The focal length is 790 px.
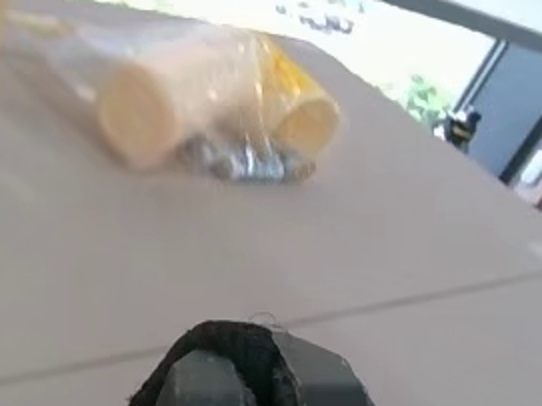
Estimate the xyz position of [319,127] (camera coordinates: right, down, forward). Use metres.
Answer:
(0.028, -0.046, 0.506)

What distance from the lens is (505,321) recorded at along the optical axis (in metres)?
0.479

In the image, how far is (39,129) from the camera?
421 mm

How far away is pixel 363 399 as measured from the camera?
0.075 metres

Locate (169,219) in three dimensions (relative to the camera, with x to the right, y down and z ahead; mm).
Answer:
(-52, 8, 401)

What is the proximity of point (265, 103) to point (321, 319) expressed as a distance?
0.496ft

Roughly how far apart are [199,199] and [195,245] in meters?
0.050

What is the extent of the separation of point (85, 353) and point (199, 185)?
182 mm

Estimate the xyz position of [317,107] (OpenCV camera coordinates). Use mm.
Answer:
(27, -57, 498)

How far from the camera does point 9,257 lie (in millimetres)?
310

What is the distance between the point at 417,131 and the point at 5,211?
0.483m

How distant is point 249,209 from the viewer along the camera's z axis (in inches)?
17.73

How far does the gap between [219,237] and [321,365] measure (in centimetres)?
32.9

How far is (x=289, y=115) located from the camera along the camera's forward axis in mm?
488

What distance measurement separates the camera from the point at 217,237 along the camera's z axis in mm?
407

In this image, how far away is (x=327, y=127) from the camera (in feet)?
1.673

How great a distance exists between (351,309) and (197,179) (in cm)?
11.7

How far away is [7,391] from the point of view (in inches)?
9.80
